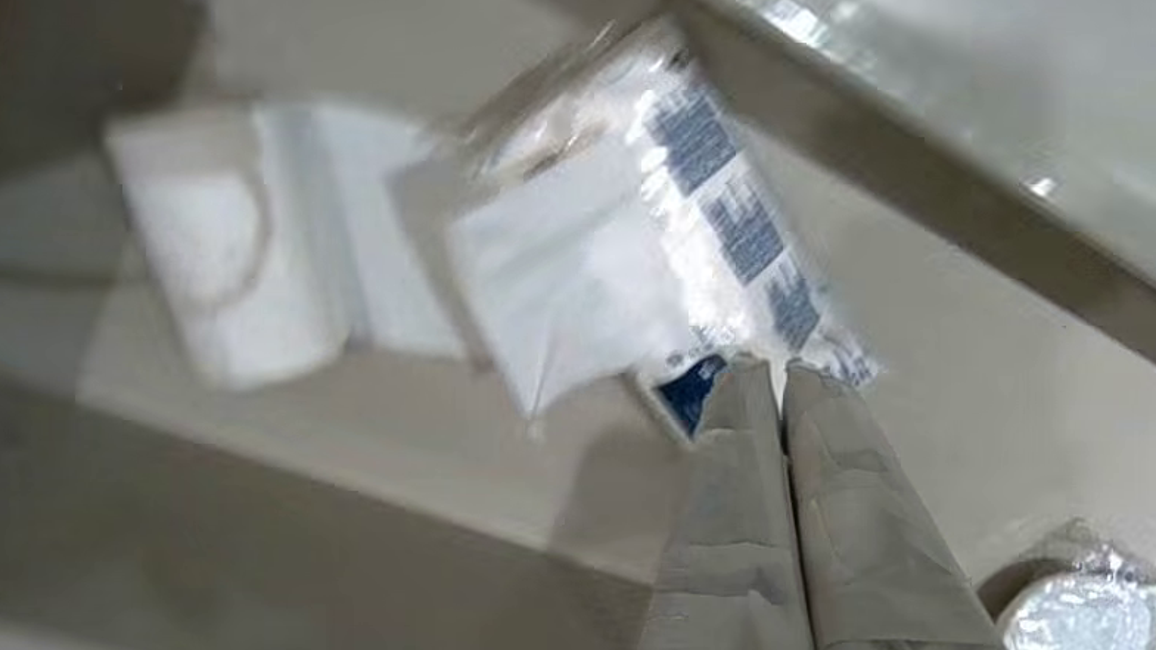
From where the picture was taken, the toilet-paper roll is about 369 millimeters away.
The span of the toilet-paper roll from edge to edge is 61 millimeters.
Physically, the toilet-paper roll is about 111 millimeters in length.
